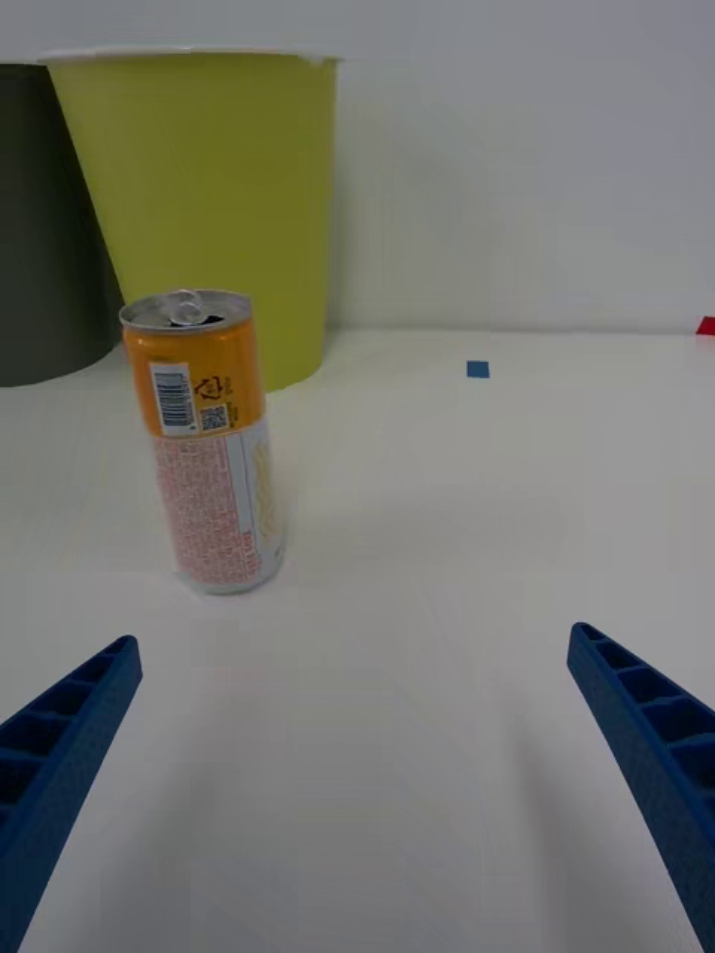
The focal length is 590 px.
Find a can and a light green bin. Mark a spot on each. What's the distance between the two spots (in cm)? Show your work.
Can: pixel (209, 441), depth ≈ 23.3 cm
Light green bin: pixel (200, 194), depth ≈ 37.8 cm
Offset across the image ≈ 17.6 cm
Depth offset = 37.8 - 23.3 = 14.5 cm
Total distance = √(offset across the image² + depth offset²) = √(17.6² + 14.5²) = 22.8 cm
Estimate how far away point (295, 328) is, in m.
0.47
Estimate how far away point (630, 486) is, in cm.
35.8
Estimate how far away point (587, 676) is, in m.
0.14
